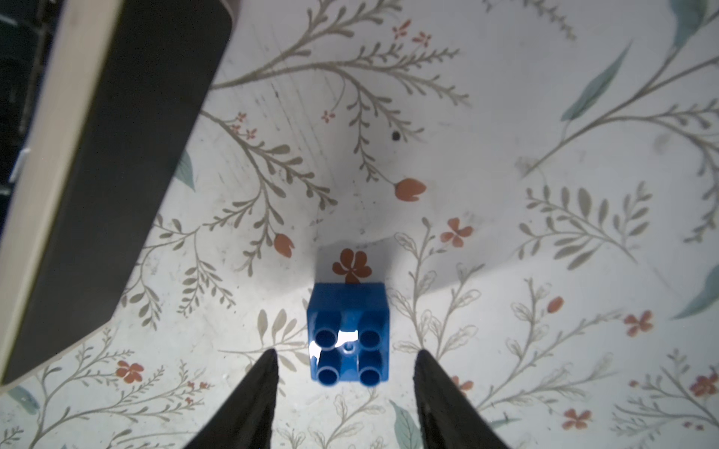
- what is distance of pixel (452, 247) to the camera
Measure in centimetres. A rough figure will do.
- approx. 11 centimetres
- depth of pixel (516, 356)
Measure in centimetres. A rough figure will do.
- approx. 12 centimetres
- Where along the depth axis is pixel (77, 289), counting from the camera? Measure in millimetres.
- approx. 88 millimetres
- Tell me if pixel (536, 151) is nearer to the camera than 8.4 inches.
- yes
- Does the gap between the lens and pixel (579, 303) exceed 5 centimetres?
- yes
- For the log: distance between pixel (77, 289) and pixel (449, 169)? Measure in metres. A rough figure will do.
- approx. 0.14 metres
